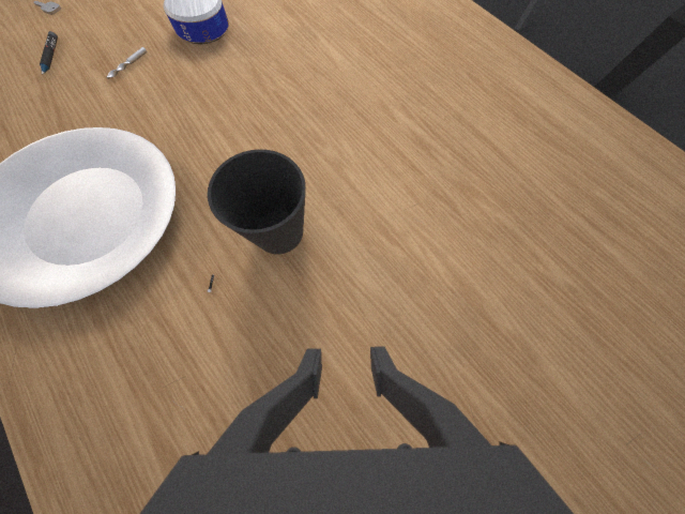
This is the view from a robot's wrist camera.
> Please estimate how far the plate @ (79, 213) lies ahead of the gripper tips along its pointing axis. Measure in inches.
Roughly 5.1 in.
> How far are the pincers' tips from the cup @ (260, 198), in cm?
19.2 cm, roughly.
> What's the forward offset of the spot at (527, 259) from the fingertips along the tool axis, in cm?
Still 13.3 cm.
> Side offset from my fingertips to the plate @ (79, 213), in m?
Looks like 0.310 m left.
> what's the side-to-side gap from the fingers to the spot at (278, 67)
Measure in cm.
About 10.1 cm left.
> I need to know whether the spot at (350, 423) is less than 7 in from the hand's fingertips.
yes
